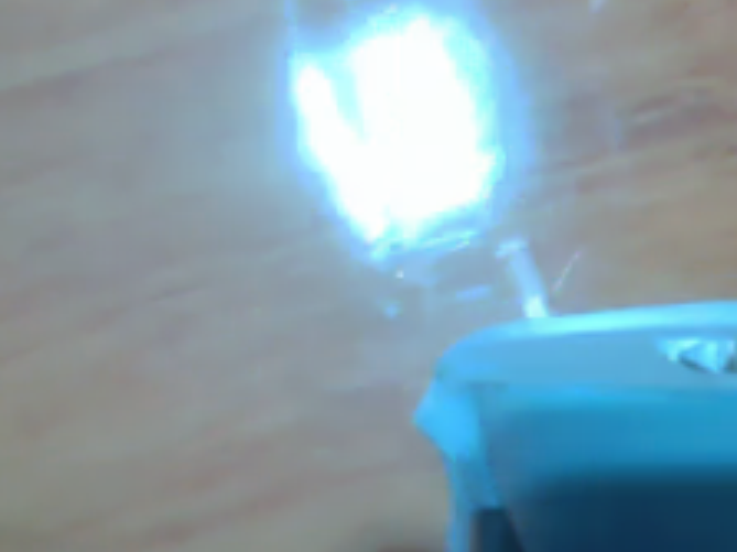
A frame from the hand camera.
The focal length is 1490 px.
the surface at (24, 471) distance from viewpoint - 32.5 cm
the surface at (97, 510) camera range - 32.4 cm
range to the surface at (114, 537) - 32.4 cm
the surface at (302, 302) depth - 32.0 cm
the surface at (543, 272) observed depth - 31.7 cm
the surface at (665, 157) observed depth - 31.5 cm
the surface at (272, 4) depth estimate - 32.0 cm
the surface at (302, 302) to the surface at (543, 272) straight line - 5.2 cm
